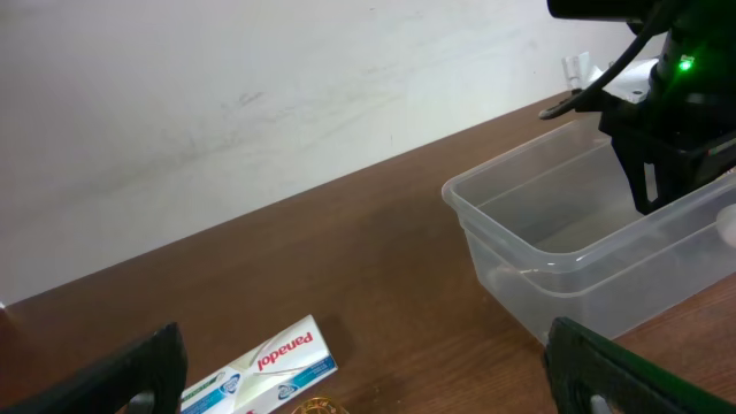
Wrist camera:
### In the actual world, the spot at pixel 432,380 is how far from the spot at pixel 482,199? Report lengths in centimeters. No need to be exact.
15 centimeters.

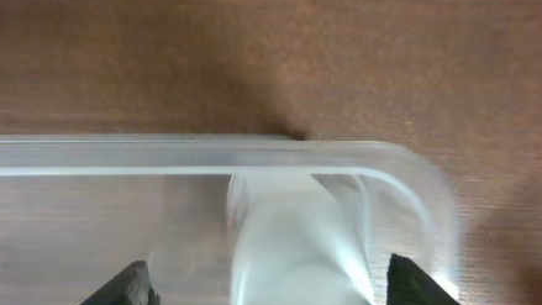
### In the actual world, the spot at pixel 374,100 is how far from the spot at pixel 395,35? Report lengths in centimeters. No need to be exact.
3 centimeters.

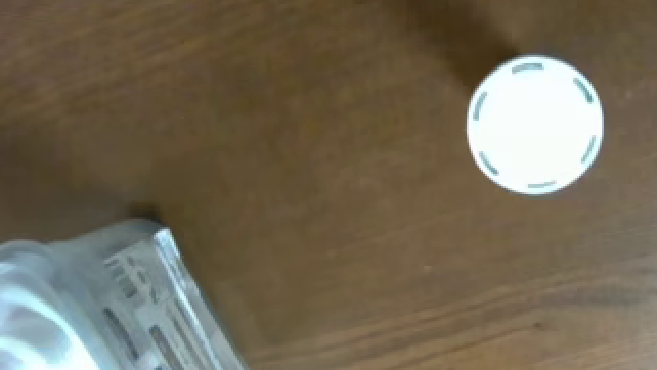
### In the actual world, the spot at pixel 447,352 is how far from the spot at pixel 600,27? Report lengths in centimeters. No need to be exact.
17 centimeters.

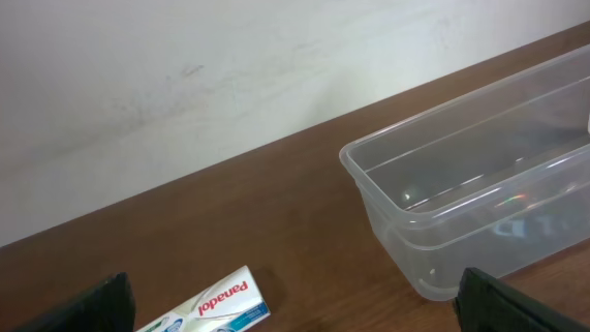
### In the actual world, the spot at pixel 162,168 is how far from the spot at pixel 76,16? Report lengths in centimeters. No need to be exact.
27 centimeters.

